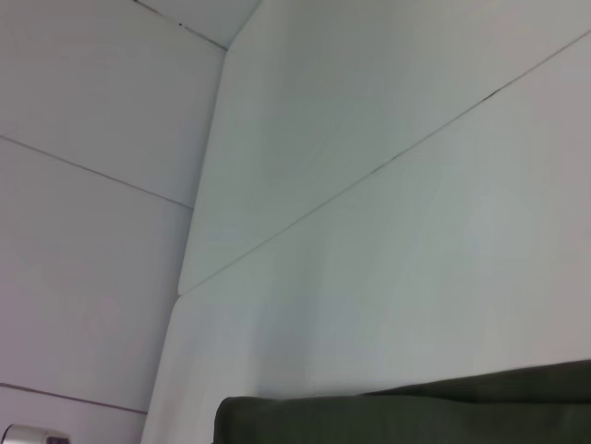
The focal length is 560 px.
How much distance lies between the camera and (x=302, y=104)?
31.12 inches

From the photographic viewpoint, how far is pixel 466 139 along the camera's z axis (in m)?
0.455

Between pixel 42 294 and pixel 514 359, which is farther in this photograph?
pixel 42 294

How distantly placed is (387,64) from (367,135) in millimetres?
84

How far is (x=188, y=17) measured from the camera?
122.5 centimetres

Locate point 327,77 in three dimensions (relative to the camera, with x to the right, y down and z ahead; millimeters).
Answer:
(34, -195, 745)

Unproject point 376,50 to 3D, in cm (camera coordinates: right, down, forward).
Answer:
(8.6, -20.0, 64.9)

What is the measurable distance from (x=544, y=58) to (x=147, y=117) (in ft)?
2.844

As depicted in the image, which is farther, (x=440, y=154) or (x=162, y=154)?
(x=162, y=154)

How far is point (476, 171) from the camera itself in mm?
432

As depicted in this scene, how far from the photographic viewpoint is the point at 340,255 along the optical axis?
0.564m

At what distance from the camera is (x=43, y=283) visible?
0.922 metres

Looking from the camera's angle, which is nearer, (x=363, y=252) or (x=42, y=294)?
(x=363, y=252)

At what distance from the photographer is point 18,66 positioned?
3.327ft

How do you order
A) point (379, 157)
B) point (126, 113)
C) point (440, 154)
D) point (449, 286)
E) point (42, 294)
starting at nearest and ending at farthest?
point (449, 286)
point (440, 154)
point (379, 157)
point (42, 294)
point (126, 113)

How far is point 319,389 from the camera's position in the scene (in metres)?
0.515

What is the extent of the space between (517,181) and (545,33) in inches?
4.66

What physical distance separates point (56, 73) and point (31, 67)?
0.139ft

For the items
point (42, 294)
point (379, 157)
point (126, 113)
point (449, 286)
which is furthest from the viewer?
point (126, 113)

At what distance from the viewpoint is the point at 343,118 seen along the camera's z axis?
2.170ft

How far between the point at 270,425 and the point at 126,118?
0.764 m

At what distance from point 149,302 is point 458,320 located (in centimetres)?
72.2

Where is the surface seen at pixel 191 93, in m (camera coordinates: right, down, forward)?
(-0.235, -0.279, 1.201)
